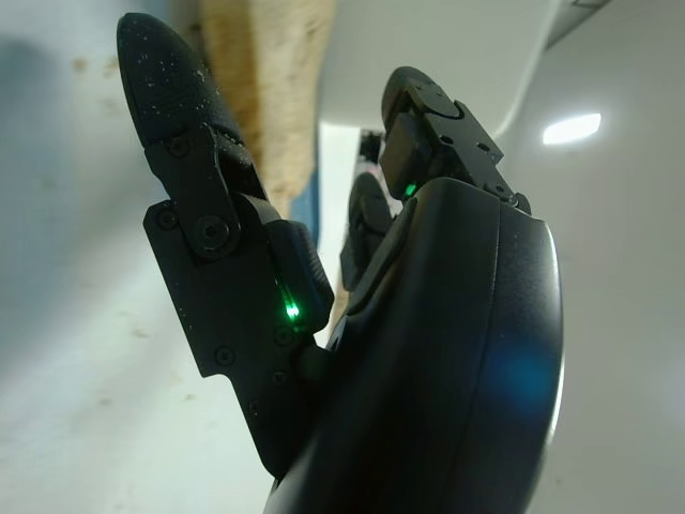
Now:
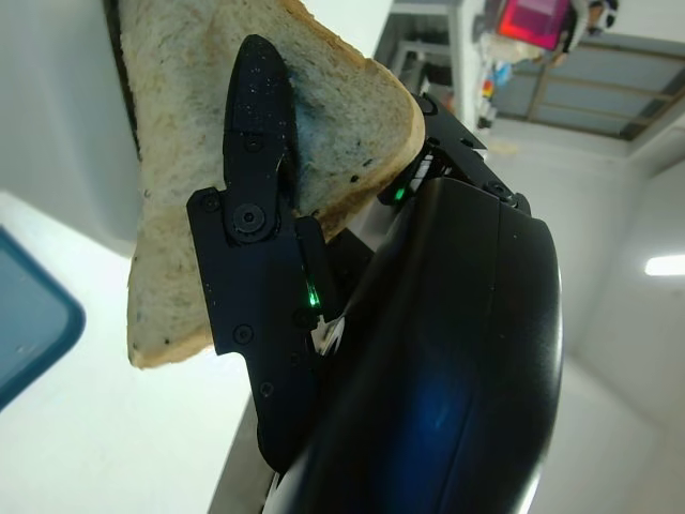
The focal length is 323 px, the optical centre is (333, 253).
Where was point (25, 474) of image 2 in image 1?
hidden
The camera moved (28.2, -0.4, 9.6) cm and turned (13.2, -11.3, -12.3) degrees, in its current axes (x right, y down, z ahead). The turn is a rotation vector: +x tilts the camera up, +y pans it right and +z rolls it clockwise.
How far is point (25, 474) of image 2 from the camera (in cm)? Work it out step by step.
Same point in image 1: hidden, so can't triangulate
Depth ~ 30.2 cm
